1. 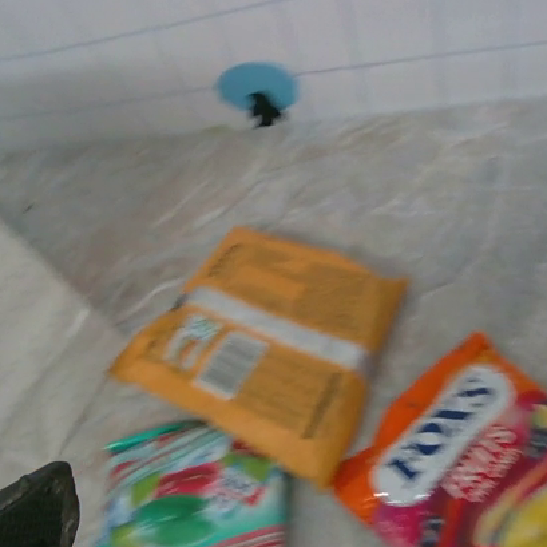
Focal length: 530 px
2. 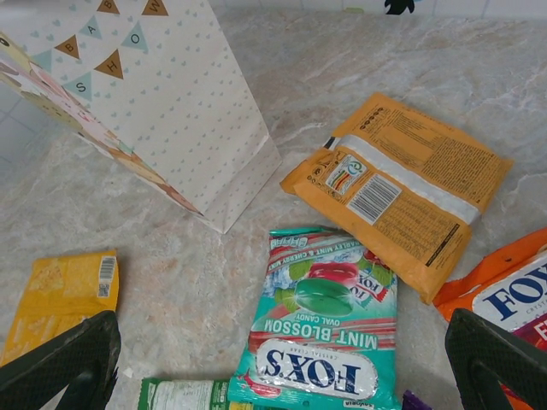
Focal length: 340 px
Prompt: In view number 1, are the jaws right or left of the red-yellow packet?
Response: left

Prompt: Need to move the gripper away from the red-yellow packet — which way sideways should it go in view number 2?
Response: right

